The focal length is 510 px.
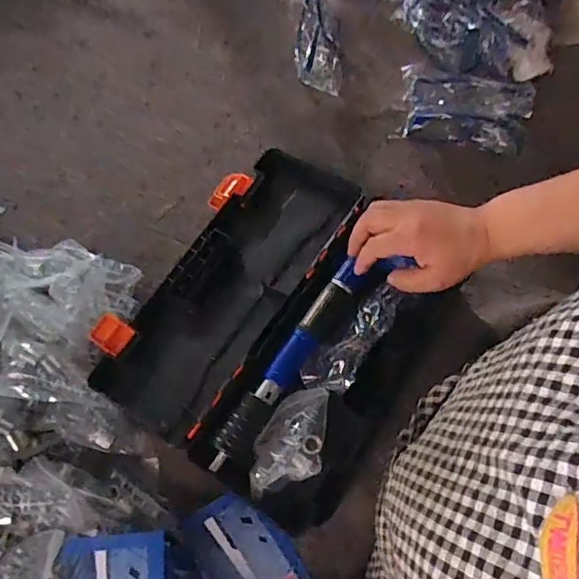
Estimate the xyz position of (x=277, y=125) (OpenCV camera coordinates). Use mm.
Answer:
(-14, -227, 747)

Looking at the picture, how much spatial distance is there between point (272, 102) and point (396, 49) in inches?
7.79

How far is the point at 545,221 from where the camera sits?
1.418ft

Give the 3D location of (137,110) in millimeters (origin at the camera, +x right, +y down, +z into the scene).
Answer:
(-217, -255, 784)

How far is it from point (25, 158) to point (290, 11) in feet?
1.449

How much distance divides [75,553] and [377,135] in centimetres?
61.0

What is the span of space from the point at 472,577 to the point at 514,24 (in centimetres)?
70.1

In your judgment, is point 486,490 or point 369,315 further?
point 369,315

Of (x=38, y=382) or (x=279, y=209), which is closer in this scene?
(x=38, y=382)

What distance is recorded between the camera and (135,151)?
2.479 ft

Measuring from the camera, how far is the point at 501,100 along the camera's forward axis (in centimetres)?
67.6

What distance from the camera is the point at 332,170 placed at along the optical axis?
72.9 cm

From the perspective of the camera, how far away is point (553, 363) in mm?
242

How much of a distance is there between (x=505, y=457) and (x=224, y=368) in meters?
0.356

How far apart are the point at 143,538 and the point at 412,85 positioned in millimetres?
632

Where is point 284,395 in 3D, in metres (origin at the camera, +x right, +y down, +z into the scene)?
(-0.004, 0.106, 0.498)

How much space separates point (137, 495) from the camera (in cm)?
55.5

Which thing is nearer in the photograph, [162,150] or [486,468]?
[486,468]

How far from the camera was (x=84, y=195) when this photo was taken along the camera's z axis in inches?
28.52

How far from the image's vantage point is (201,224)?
70.2 cm

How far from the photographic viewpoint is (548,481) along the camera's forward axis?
0.193 metres

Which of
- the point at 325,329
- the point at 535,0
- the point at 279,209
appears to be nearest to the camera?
the point at 325,329

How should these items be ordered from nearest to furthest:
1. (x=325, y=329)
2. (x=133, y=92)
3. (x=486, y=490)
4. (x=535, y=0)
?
(x=486, y=490) → (x=325, y=329) → (x=535, y=0) → (x=133, y=92)
